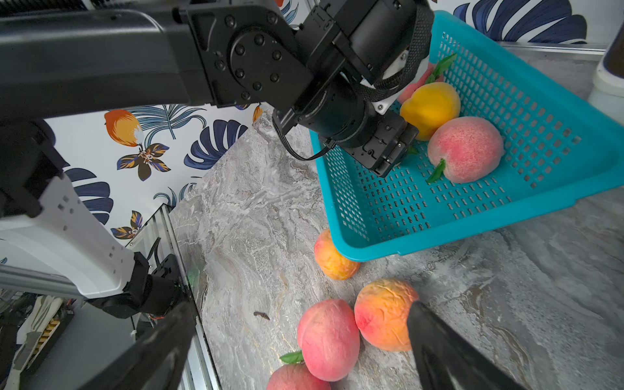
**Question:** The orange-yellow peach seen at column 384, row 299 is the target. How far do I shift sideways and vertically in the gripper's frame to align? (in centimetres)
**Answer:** 8.5 centimetres to the right and 11.1 centimetres down

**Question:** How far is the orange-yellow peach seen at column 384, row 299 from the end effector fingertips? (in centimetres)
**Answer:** 17.0 centimetres

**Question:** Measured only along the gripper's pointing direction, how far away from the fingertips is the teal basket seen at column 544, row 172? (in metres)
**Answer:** 0.163 metres

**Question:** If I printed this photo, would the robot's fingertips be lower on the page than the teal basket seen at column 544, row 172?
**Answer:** yes

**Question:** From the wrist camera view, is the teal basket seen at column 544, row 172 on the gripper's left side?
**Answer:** no

